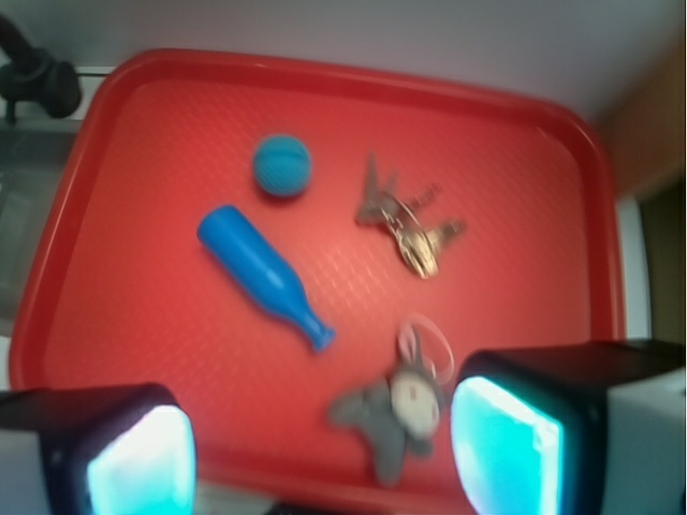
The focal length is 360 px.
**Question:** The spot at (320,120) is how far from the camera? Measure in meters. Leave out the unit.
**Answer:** 0.267

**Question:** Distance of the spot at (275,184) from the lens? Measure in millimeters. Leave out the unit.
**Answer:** 227

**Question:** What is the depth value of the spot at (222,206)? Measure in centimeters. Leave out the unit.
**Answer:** 22.7

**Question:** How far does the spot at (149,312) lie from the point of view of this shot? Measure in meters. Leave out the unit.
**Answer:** 0.233

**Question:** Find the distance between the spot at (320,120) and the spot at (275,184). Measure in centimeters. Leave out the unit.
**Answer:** 7.6

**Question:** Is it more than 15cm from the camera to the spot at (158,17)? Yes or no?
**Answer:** yes

